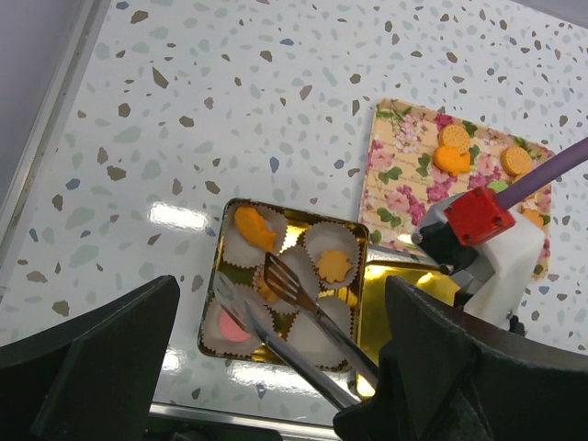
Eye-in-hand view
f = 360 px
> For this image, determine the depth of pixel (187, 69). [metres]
~0.46 m
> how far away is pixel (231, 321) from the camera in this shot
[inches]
~16 in
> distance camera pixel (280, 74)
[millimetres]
~492 mm
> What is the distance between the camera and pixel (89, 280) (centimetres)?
~40 cm
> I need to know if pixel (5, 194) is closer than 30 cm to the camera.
No
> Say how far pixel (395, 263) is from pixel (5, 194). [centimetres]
~47 cm
